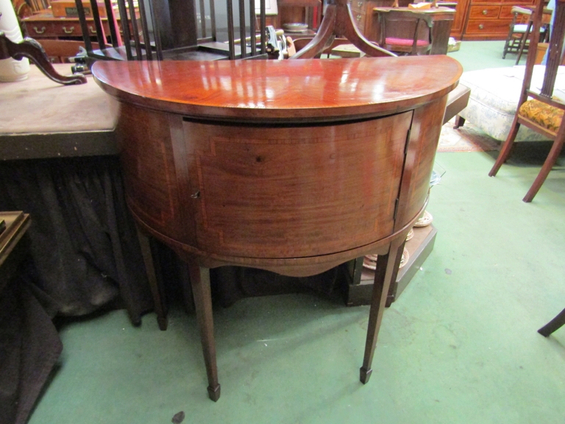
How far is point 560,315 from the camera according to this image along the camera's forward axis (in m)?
1.21

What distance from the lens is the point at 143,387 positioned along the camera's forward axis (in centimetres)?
112

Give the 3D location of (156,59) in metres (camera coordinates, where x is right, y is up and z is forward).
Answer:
(-0.36, 0.43, 1.07)

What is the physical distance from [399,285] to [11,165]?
1.29 metres

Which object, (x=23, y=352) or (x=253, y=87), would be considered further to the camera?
(x=23, y=352)

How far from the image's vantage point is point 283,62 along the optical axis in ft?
3.23

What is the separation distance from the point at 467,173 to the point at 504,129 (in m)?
0.37

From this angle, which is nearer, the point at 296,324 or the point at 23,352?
the point at 23,352

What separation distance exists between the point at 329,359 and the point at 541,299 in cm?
87

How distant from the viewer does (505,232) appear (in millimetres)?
1804

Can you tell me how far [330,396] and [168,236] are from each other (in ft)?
2.21

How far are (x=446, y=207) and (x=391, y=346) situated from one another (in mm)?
1017

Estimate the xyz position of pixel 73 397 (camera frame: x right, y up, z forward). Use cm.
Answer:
(-60, -53, 109)

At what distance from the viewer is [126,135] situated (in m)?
0.79

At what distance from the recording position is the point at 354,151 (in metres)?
0.67

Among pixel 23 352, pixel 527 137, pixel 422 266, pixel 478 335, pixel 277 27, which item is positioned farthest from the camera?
pixel 277 27

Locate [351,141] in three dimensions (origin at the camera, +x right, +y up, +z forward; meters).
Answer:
(0.12, 0.12, 0.66)

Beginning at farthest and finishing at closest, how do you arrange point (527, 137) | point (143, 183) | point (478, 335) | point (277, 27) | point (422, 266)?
point (277, 27), point (527, 137), point (422, 266), point (478, 335), point (143, 183)

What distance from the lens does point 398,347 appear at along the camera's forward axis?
49.2 inches

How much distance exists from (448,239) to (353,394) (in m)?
0.95

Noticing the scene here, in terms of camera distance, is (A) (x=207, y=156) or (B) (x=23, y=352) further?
(B) (x=23, y=352)

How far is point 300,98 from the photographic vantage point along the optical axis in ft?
2.14

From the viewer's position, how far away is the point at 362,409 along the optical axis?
1.07 m
